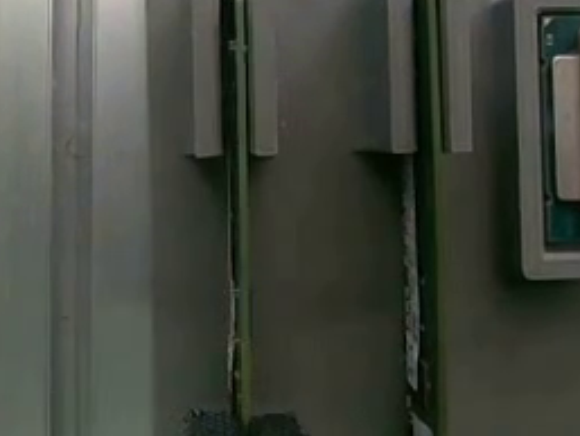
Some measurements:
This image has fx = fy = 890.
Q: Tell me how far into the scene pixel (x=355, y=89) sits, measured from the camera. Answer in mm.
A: around 186 mm
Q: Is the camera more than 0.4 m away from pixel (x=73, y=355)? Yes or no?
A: no
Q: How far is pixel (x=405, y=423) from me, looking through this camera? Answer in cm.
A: around 19.1 cm
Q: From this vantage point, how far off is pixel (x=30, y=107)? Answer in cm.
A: around 18.7 cm
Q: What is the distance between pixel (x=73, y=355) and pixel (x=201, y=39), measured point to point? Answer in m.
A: around 0.076 m
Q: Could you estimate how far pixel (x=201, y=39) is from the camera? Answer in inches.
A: around 6.4 in
